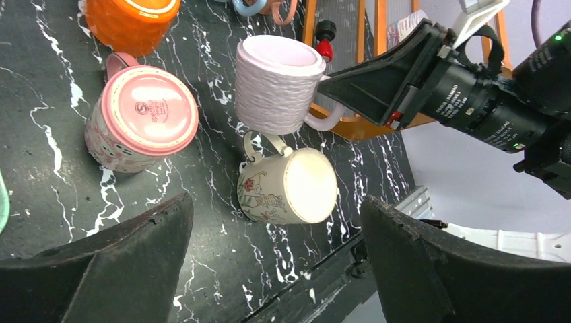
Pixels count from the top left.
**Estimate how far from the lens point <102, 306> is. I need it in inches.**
2.9

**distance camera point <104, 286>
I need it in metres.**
0.073

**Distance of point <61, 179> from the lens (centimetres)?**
30.3

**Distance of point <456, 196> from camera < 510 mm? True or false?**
false

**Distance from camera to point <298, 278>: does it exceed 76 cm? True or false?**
false

